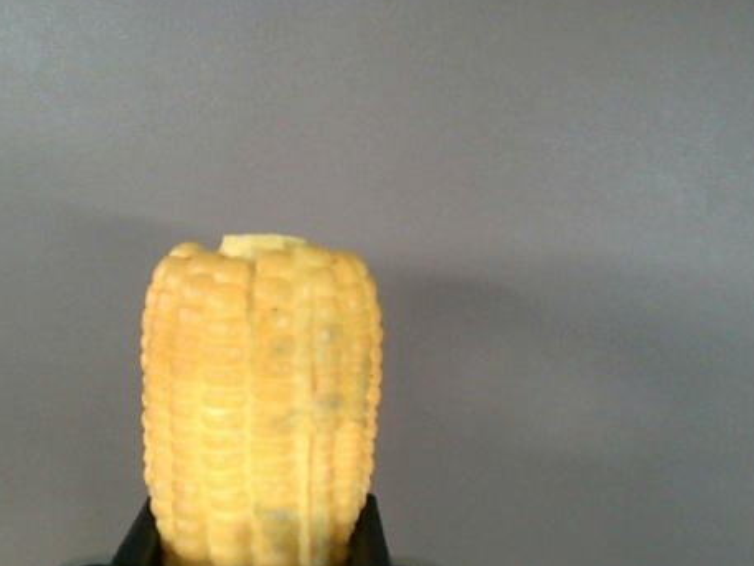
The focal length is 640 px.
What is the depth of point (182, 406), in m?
0.130
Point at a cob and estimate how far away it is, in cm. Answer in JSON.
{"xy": [261, 327], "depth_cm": 12.6}
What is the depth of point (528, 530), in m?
0.255
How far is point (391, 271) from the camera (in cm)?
23.6
